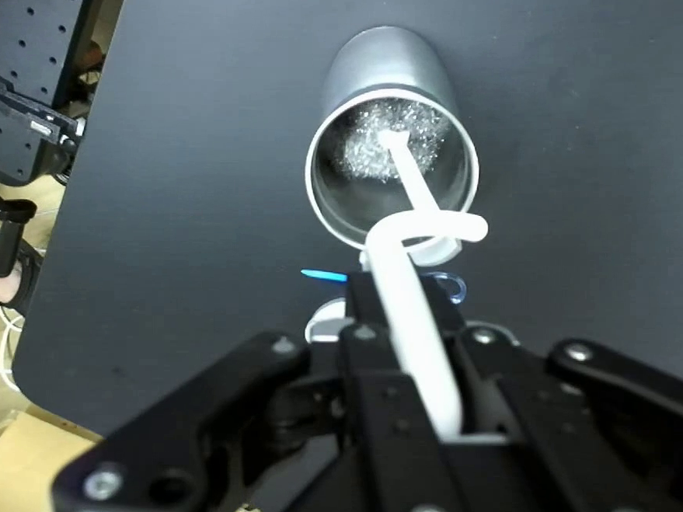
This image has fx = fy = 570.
The distance between the camera and the white brush at <402, 294> comes out to 151 mm.
distance from the white brush at <402, 294> to pixel <412, 343> is roughly 20 mm
Between pixel <28, 465> and pixel <412, 343>, the one more in the foreground is pixel <412, 343>.
The z-distance from the camera to pixel <18, 364> is 660 mm.
The camera is separated from pixel <587, 200> by 526 mm.
